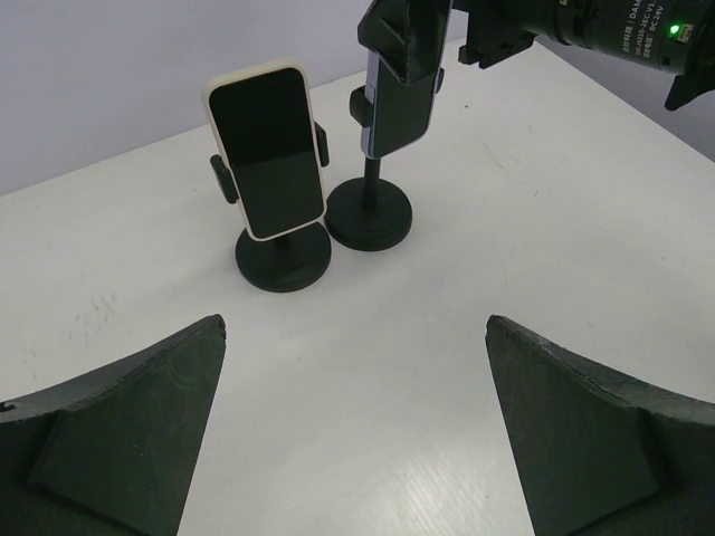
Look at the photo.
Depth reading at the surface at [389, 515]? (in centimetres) Somewhere near 38.2 centimetres.
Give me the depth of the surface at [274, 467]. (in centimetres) The surface at [274, 467] sits about 40.0 centimetres away.
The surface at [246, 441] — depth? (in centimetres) Roughly 41.1 centimetres from the viewpoint.
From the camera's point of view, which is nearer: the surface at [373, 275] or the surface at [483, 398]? I'd say the surface at [483, 398].
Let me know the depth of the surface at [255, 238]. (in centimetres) It's about 39.6 centimetres away.
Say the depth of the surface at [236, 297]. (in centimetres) Close to 49.3 centimetres.
